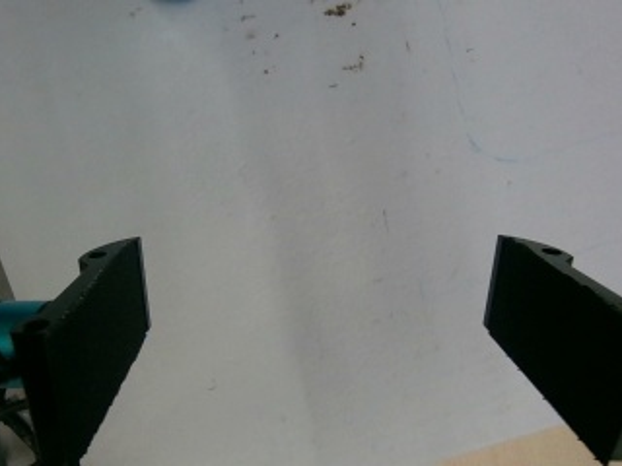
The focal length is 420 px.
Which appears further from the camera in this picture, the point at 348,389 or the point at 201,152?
the point at 348,389

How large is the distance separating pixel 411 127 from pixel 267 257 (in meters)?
0.122

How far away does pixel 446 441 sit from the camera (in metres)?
0.311

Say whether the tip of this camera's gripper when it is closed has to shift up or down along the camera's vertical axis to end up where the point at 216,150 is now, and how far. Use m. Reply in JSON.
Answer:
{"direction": "up", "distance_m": 0.057}

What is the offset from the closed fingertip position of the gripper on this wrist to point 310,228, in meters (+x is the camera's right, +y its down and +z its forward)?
(0.001, -0.010, 0.157)

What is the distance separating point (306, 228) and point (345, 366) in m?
0.098

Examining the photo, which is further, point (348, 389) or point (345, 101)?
point (348, 389)

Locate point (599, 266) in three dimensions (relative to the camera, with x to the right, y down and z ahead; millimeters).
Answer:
(198, 23, 309)

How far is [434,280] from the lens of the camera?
29.0 cm

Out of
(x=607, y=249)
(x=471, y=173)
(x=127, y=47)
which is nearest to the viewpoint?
(x=127, y=47)

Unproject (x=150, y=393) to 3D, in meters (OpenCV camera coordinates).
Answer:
(-0.106, 0.106, 0.270)

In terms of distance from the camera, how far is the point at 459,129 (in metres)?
0.276

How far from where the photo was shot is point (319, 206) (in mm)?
269

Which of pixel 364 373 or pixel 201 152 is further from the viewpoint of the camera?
pixel 364 373

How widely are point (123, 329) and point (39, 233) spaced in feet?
0.665

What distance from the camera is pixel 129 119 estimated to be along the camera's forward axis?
0.793ft

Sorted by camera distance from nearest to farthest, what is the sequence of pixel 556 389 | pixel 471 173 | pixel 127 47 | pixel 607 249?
pixel 556 389, pixel 127 47, pixel 471 173, pixel 607 249

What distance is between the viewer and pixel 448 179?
28.0 centimetres

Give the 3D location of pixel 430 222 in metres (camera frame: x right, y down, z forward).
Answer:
(0.077, -0.007, 0.283)

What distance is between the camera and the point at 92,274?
0.077 m

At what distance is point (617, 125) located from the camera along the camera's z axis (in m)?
0.294

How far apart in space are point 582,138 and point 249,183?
21.9 centimetres

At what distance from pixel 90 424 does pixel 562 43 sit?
0.324 meters

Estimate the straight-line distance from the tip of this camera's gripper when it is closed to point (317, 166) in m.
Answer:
0.160

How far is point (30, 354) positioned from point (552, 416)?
0.359m

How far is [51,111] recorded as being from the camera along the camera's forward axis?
9.21 inches

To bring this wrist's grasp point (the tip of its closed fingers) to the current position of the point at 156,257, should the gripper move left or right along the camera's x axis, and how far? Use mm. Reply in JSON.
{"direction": "left", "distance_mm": 95}
